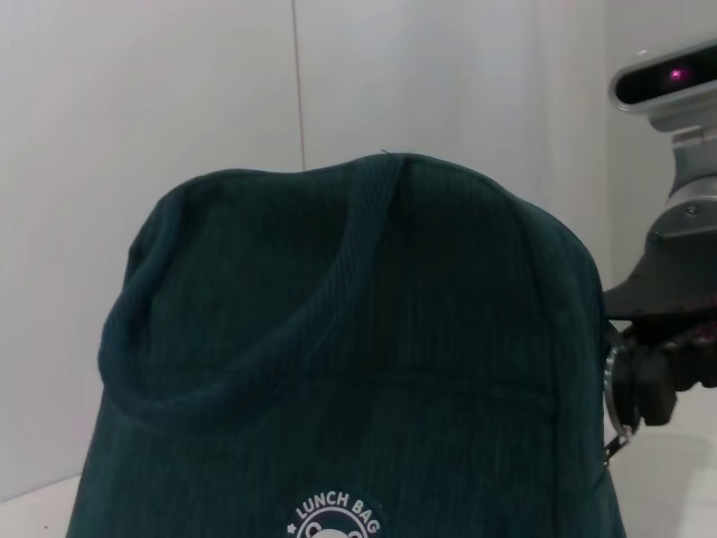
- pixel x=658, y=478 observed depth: 21.8 in.
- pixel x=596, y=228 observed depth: 60.2 in.
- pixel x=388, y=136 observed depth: 33.6 in.
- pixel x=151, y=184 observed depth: 22.5 in.
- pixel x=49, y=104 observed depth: 19.8 in.
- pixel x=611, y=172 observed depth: 63.1 in.
